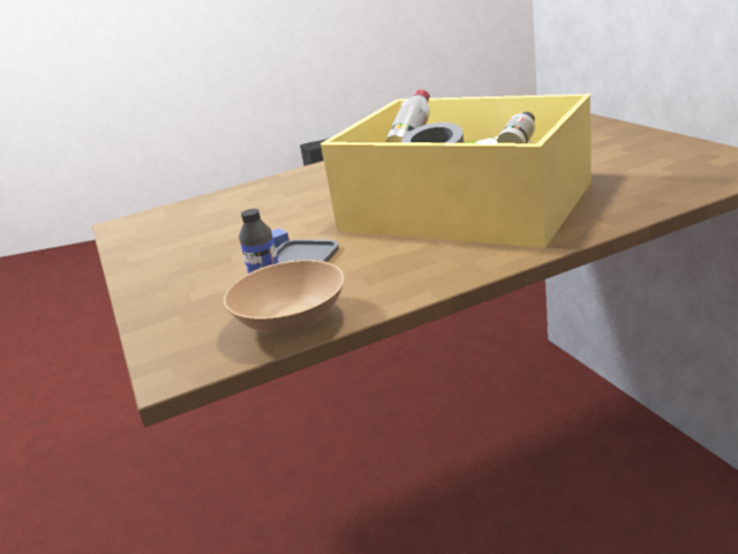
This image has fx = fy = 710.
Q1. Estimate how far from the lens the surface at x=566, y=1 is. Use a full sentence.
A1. The surface at x=566, y=1 is at a depth of 174 centimetres.

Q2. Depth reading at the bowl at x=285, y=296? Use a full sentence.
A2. The z-distance from the camera to the bowl at x=285, y=296 is 110 centimetres.

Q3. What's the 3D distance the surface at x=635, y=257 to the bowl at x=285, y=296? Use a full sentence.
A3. The actual distance between the surface at x=635, y=257 and the bowl at x=285, y=296 is close to 107 centimetres.

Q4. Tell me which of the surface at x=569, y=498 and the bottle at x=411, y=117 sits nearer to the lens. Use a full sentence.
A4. Looking at the surface at x=569, y=498 and the bottle at x=411, y=117, the camera sits closer to the bottle at x=411, y=117.

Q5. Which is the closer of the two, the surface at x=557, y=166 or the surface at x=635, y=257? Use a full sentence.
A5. Depth-wise, of the surface at x=557, y=166 and the surface at x=635, y=257, the nearer is the surface at x=557, y=166.

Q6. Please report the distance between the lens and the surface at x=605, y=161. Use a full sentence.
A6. The surface at x=605, y=161 lies at roughly 146 centimetres from the camera.

